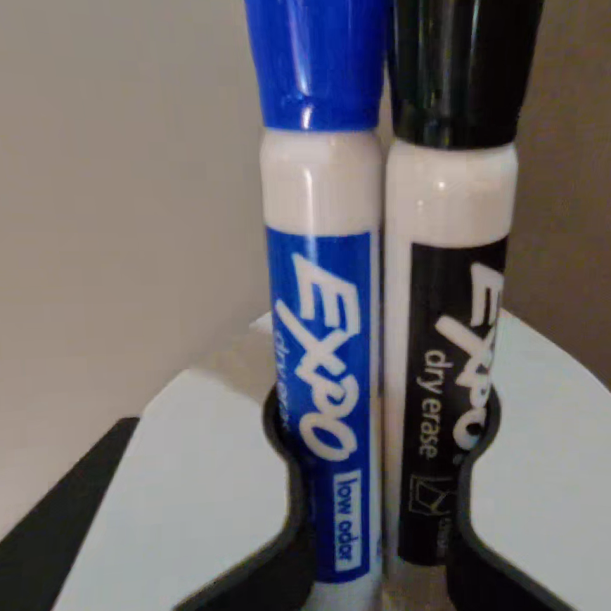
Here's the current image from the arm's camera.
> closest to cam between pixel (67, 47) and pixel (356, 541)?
Pixel (356, 541).
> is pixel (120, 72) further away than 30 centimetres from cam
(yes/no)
No.
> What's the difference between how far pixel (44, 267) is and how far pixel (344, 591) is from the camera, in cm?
Roughly 6.4 centimetres.
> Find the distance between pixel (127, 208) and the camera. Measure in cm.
Roughly 16.4 centimetres.
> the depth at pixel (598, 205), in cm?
Roughly 16.4 centimetres.
